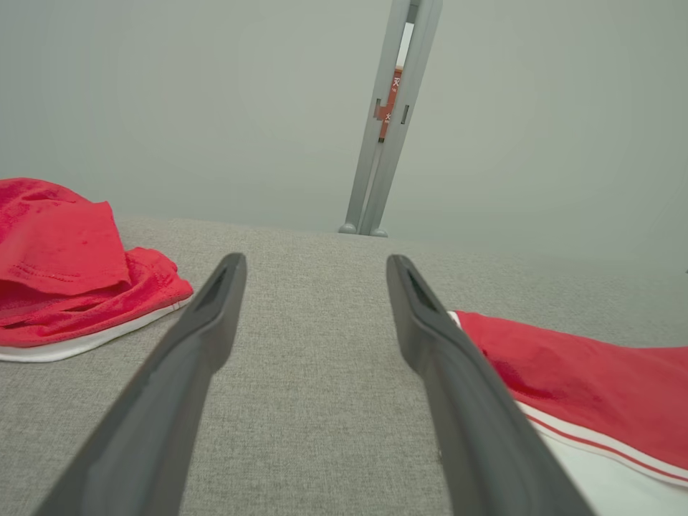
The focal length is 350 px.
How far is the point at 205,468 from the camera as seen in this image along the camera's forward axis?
0.179 m

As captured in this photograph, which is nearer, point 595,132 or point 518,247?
point 595,132

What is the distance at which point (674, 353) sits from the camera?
322 millimetres

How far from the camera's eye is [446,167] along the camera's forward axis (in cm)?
74.1

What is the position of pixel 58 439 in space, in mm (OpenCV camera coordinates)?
(-153, 99, 171)

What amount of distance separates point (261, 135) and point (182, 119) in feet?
0.481

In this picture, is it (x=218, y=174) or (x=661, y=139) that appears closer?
(x=218, y=174)

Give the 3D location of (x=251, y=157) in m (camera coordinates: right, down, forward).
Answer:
(-0.182, -0.198, 0.668)

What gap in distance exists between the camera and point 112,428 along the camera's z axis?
0.055m

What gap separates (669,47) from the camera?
683 millimetres

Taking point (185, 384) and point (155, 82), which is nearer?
point (185, 384)

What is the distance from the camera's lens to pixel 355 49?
604 millimetres

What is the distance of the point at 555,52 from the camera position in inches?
25.86

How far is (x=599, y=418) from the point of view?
0.240m

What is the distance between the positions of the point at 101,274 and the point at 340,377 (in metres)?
0.190

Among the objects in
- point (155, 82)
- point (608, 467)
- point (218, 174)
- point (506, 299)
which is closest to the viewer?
point (608, 467)

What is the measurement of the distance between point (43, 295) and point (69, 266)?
0.030 m

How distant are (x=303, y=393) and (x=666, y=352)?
0.320 meters

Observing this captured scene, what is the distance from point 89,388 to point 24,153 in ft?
2.139

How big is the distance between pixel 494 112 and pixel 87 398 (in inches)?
30.09

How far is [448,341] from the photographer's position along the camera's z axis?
0.261 feet

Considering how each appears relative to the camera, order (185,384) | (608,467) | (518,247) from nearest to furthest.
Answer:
1. (185,384)
2. (608,467)
3. (518,247)

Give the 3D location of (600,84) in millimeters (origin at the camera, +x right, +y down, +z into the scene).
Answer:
(493, -334, 700)
